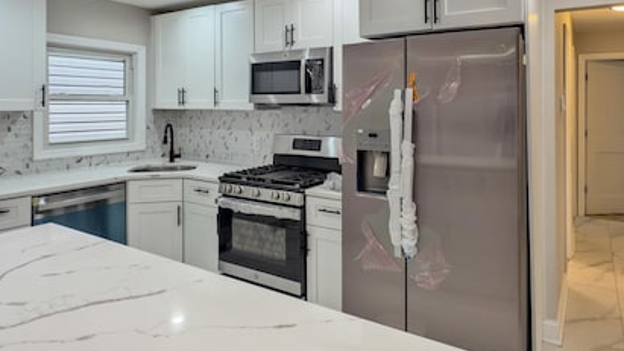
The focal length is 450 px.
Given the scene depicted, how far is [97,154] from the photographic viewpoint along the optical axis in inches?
158

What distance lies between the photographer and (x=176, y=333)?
0.93 metres

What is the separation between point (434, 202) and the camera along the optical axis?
232 cm

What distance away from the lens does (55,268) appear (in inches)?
50.9

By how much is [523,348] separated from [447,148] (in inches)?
41.3

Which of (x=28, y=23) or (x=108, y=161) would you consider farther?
(x=108, y=161)

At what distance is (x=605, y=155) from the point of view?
5.94m

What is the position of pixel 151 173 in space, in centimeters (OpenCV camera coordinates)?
(-124, -2, 362)

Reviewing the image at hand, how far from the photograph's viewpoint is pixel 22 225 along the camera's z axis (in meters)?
2.94

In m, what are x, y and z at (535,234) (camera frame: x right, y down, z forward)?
(1.12, 0.29, 2.18)

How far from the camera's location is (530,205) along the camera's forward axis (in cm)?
215

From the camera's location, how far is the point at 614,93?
585 centimetres

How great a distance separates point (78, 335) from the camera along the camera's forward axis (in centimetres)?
93

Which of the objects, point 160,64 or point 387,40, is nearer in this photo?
point 387,40

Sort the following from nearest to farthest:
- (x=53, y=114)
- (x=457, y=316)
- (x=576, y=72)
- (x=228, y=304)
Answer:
(x=228, y=304) → (x=457, y=316) → (x=53, y=114) → (x=576, y=72)

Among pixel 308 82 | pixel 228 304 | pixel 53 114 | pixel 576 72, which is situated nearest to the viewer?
pixel 228 304

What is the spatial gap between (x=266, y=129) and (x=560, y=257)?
2531mm

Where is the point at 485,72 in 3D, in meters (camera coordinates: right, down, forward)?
(0.85, -0.51, 2.11)

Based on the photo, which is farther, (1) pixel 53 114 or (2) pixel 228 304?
(1) pixel 53 114

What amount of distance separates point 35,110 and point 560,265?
3881mm

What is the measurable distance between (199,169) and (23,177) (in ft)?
4.11

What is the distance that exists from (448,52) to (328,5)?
1.17m

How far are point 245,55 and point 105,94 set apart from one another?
4.59 ft
